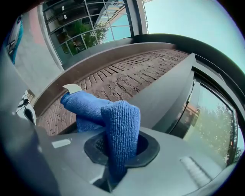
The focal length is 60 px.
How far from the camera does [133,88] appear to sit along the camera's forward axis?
41.3 cm

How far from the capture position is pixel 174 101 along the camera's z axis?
164 mm

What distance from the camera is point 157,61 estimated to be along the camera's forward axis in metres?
0.697

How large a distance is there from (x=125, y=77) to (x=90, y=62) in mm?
606

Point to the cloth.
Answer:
[119,128]

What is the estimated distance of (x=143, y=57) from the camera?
86.8 cm

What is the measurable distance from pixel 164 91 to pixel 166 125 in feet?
0.431

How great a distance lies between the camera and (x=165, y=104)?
16.6cm

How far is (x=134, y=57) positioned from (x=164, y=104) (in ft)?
3.397

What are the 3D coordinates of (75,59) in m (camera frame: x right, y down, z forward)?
(-2.828, -2.215, 2.509)

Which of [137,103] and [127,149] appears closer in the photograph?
[127,149]

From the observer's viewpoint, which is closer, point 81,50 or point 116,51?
point 116,51

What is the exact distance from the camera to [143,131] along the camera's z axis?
78 millimetres

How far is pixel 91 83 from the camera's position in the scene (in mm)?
591

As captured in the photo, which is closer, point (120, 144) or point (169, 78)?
point (120, 144)

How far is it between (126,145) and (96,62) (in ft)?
3.234

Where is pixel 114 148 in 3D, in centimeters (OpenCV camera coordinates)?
(-1.2, 7.2, 6.5)

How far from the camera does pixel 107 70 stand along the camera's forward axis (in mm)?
739
